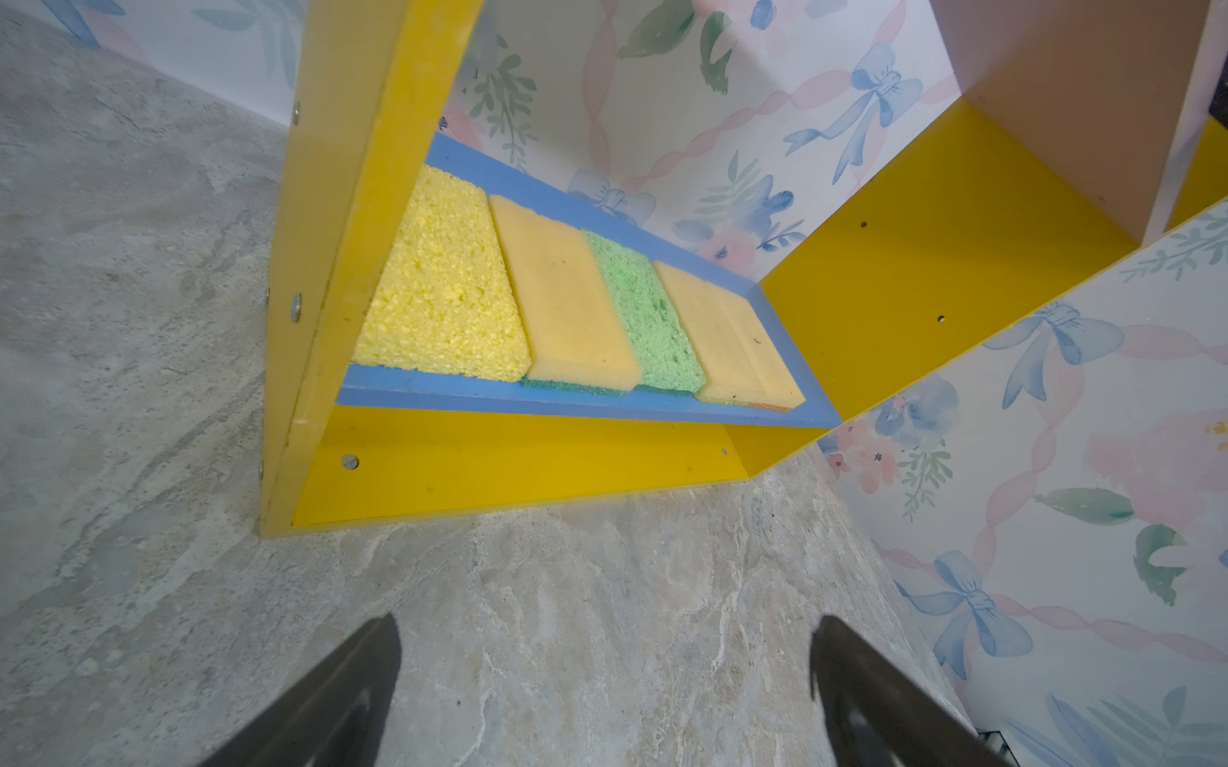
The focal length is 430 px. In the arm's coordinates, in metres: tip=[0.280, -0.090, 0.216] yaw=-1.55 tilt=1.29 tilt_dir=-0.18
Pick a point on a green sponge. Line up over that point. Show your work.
Green sponge: at (667, 360)
Spot straight below the gripper: (367, 753)
Gap right in the image ≈ 0.083 m
Gap up in the image ≈ 0.174 m
Image right, in the arm's axes = (cos(yaw), sin(yaw)) = (cos(-1.55), sin(-1.55)) = (0.021, -1.000)
Image up, in the arm's axes = (-sin(yaw), cos(yaw)) = (1.000, 0.021)
Move = gap right · image right + gap up · image up = 0.083 · (0.021, -1.000) + 0.174 · (1.000, 0.021) = (0.176, -0.079) m
Goal = tip + move = (0.280, -0.090) + (0.176, -0.079) = (0.456, -0.169) m
Distance to move = √(0.176² + (-0.079)²) = 0.193 m
Lined up before moving (within 0.02 m)? 0.193 ≥ 0.02, so no
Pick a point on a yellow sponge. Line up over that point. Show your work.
Yellow sponge: at (748, 374)
Spot straight below the gripper: (367, 753)
Gap right in the image ≈ 0.171 m
Gap up in the image ≈ 0.213 m
Image right, in the arm's axes = (cos(yaw), sin(yaw)) = (cos(-1.55), sin(-1.55)) = (0.021, -1.000)
Image up, in the arm's axes = (-sin(yaw), cos(yaw)) = (1.000, 0.021)
Move = gap right · image right + gap up · image up = 0.171 · (0.021, -1.000) + 0.213 · (1.000, 0.021) = (0.217, -0.167) m
Goal = tip + move = (0.280, -0.090) + (0.217, -0.167) = (0.497, -0.257) m
Distance to move = √(0.217² + (-0.167)²) = 0.274 m
Lined up before moving (within 0.02 m)? 0.274 ≥ 0.02, so no
